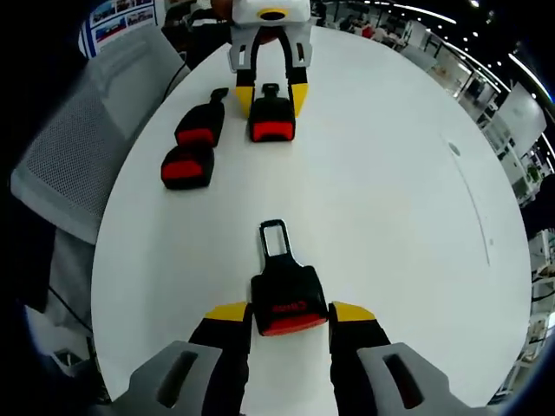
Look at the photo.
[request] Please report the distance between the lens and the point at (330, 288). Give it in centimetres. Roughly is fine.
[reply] It's about 14 centimetres away.
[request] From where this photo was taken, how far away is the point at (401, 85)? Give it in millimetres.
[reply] The camera is 376 millimetres from the point at (401, 85).
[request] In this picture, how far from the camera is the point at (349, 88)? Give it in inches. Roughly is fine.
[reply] Estimated at 12 inches.
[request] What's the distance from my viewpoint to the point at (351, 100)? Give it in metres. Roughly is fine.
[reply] Roughly 0.27 metres from the viewpoint.
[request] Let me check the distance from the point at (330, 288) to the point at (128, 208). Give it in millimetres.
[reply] Approximately 233 millimetres.
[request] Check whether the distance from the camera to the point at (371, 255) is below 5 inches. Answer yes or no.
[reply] No.
